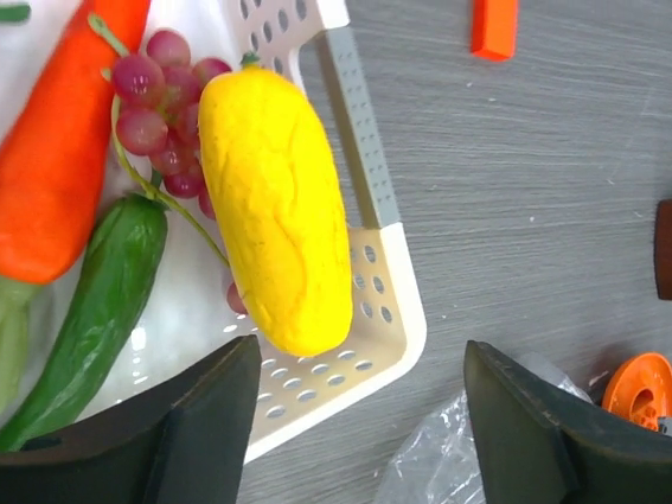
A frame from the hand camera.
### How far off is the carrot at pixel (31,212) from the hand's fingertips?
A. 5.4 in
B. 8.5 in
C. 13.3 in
A

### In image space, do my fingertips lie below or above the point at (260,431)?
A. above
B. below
A

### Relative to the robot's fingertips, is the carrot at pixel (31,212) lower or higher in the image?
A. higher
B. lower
A

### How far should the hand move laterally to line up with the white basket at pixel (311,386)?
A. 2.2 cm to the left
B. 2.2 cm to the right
A

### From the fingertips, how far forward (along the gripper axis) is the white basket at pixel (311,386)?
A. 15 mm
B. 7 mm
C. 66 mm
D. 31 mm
D

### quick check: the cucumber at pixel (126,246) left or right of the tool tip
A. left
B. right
A

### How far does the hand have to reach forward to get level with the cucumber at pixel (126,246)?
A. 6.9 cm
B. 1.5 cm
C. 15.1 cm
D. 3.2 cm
A

